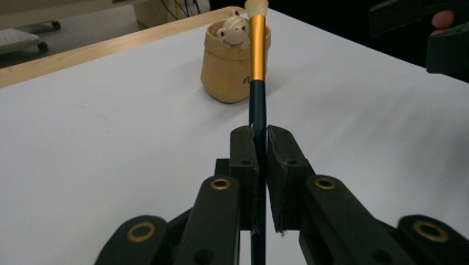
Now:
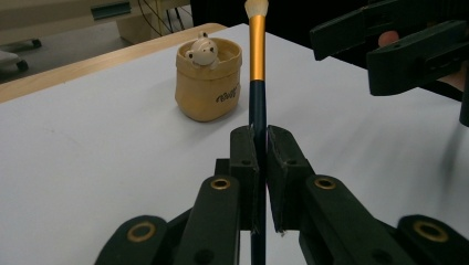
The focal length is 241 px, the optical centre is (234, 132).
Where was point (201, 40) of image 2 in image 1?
[233, 18]
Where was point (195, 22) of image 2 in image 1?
[211, 7]
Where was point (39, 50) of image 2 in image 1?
[58, 32]
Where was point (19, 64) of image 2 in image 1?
[40, 45]
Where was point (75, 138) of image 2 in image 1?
[104, 114]
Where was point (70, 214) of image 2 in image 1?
[103, 185]
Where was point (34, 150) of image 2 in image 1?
[67, 124]
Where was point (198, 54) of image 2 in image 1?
[230, 33]
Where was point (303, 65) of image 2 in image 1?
[328, 51]
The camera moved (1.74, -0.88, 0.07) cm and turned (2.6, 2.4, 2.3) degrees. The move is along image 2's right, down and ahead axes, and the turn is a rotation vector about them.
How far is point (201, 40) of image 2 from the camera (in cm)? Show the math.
Same point in image 1: (233, 18)
Lens distortion: small
Without the rotation = (233, 18) rotated by (-2.6, -2.4, -2.3) degrees = (219, 31)
Parallax in x = 219 - 201 = 18 px
Pixels from centre = 219 - 234 = -15 px
Depth = (focal length × move right - pixels from centre × move ahead) / parallax = (241 × 1.74 - (-15) × 0.07) / 18 = (419.34 - (-1.05)) / 18 = 420.39 / 18 = 23.4 cm
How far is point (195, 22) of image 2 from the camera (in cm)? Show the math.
Same point in image 1: (211, 7)
Lens distortion: small
Without the rotation = (211, 7) rotated by (-2.6, -2.4, -2.3) degrees = (197, 21)
Parallax in x = 197 - 195 = 2 px, too small to triangulate
Depth ≈ 148.9 cm
